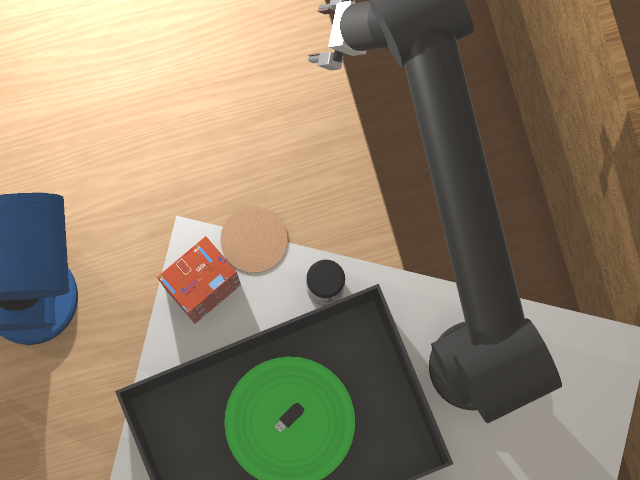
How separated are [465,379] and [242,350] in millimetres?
450

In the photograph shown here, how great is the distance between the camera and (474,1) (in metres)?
4.044

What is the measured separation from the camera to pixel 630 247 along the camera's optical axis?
128.79 inches

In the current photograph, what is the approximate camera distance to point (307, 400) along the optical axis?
10.106 ft

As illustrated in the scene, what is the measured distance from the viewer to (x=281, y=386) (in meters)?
3.083

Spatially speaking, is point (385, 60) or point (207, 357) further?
point (385, 60)

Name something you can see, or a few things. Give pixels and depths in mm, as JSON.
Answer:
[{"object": "plug", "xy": [289, 417], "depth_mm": 3070}, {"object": "box", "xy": [200, 279], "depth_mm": 2939}]

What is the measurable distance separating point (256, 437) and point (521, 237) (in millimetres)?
1061

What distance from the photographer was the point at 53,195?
2.535 m

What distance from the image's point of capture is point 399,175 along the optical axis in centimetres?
400.4

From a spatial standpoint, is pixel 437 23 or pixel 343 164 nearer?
pixel 437 23

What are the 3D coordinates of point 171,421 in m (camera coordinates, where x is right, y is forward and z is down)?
(-0.209, 3.080, 0.255)

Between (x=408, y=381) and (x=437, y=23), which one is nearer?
(x=437, y=23)

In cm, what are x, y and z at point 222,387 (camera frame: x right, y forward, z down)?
(-13.7, 308.6, 20.8)

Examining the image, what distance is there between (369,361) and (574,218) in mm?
765

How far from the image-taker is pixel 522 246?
3.988m

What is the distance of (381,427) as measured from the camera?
308.0 centimetres

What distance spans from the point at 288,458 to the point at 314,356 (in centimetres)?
14.8
